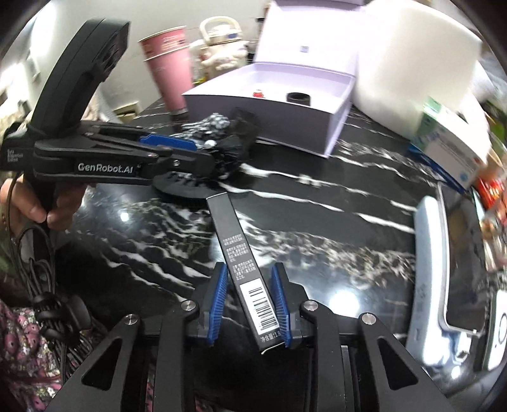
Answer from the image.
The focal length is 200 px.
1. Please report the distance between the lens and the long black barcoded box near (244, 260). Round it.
About 12 centimetres
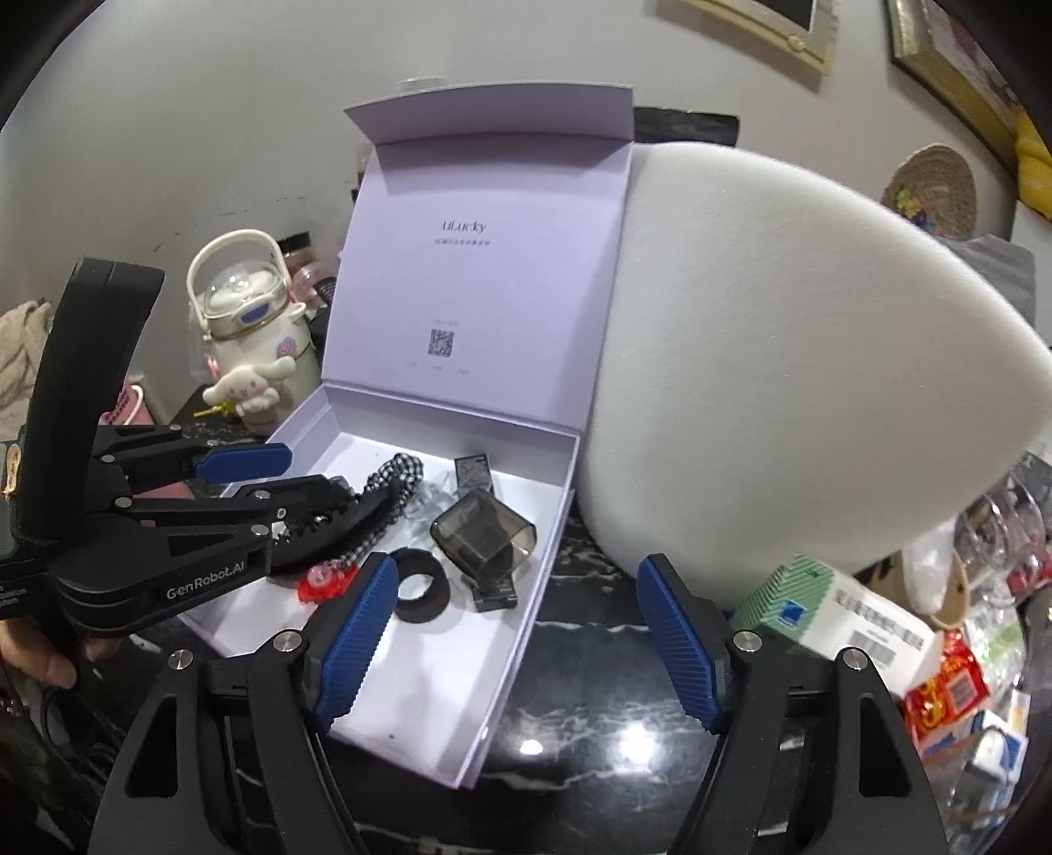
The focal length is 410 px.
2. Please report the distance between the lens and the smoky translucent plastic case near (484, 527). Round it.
About 22 centimetres
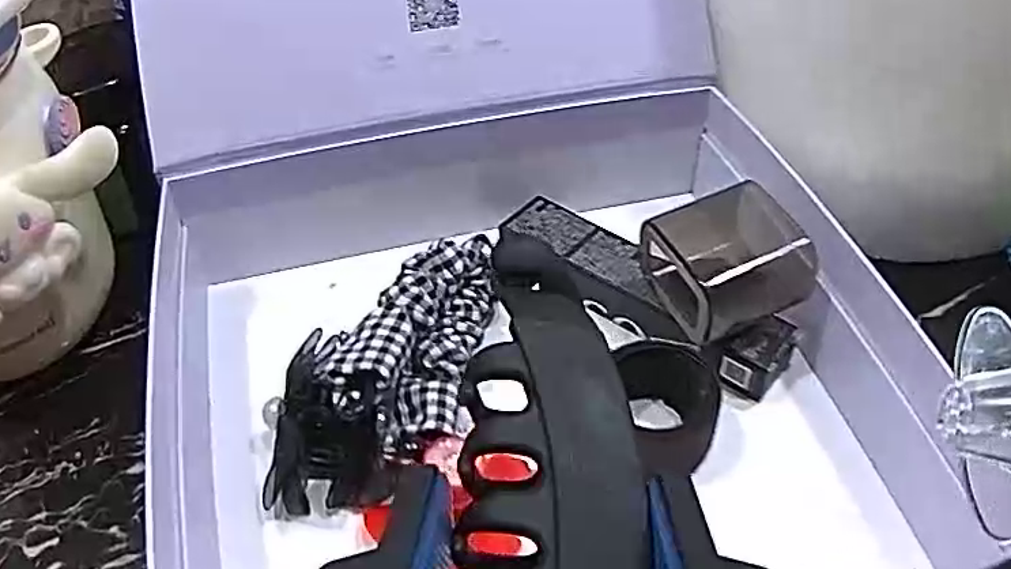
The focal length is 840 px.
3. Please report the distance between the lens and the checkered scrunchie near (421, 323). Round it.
About 27 centimetres
